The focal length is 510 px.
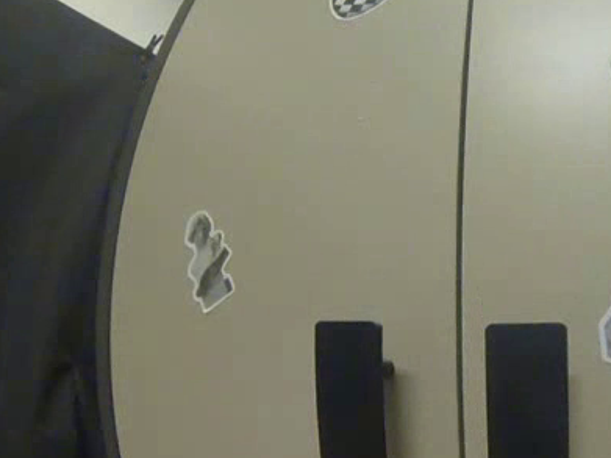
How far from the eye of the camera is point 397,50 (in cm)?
26.7

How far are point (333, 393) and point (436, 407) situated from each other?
0.049m

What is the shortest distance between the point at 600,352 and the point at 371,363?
0.093 meters

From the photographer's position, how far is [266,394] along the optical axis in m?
0.248

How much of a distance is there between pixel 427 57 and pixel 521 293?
0.153 metres

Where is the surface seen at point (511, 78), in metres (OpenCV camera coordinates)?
(0.095, -0.087, 0.224)

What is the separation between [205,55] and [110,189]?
0.130 meters

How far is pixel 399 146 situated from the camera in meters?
0.245

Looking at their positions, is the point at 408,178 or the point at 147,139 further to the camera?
the point at 147,139

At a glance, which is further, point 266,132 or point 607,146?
point 266,132

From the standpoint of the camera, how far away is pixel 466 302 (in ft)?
0.669

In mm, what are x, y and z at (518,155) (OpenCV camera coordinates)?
(93, -39, 210)

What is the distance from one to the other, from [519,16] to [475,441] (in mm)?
245

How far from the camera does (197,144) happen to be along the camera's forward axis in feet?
1.081

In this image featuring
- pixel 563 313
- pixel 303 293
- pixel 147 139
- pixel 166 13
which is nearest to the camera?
pixel 563 313

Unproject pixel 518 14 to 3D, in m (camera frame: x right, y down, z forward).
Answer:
(0.102, -0.136, 0.236)

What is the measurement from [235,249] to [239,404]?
0.304ft

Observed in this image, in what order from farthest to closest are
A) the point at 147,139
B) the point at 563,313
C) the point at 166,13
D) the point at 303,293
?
1. the point at 166,13
2. the point at 147,139
3. the point at 303,293
4. the point at 563,313

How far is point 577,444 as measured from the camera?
162 mm

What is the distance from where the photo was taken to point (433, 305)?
8.33 inches

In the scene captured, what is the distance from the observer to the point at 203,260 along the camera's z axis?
0.294 m

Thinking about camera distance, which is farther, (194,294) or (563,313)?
(194,294)

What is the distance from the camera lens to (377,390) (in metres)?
0.180
